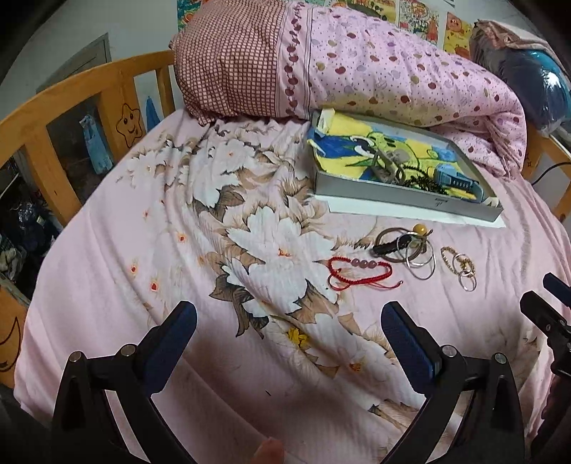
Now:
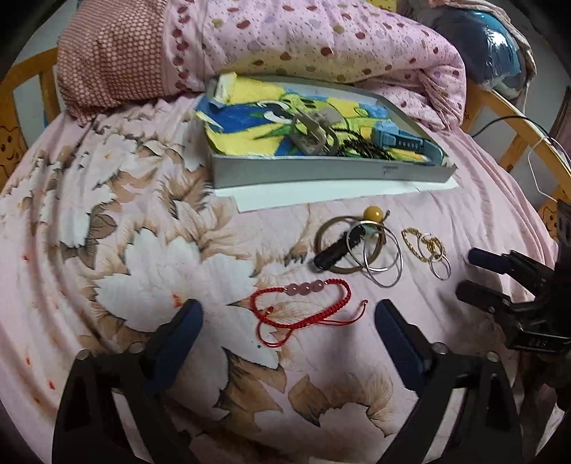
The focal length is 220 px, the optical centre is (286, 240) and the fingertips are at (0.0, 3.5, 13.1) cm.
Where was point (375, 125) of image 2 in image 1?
[437, 166]
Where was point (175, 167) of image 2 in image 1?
[289, 173]
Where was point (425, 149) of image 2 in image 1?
[473, 189]
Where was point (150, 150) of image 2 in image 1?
[267, 158]
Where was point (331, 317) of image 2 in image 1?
[376, 283]
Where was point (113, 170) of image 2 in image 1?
[239, 165]
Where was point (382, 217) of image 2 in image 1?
[425, 233]
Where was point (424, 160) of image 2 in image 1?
[471, 198]
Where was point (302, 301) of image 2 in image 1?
[360, 270]
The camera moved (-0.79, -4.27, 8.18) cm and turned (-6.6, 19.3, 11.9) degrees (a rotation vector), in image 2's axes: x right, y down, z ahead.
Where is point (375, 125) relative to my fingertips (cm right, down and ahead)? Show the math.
Same point in image 1: (437, 166)
Lens distortion: too large to triangulate
Depth ≈ 24.9 cm
Right of the camera ≈ 12.1 cm
Down from the camera ≈ -15.5 cm
Offset = (right, down, depth) − fingertips = (12.1, -15.5, 24.9) − (0.0, 3.5, 13.1) = (12.1, -19.0, 11.8) cm
Between the fingers? no
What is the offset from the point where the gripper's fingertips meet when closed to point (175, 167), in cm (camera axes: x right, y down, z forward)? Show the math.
Same point in image 1: (289, 173)
Lens distortion: too large to triangulate
Depth ≈ 17.7 cm
Right of the camera ≈ -10.4 cm
Down from the camera ≈ -6.8 cm
Offset = (right, down, depth) − fingertips = (-10.4, -6.8, 17.7) − (0.0, 3.5, 13.1) = (-10.4, -10.3, 4.6) cm
Between the fingers? no
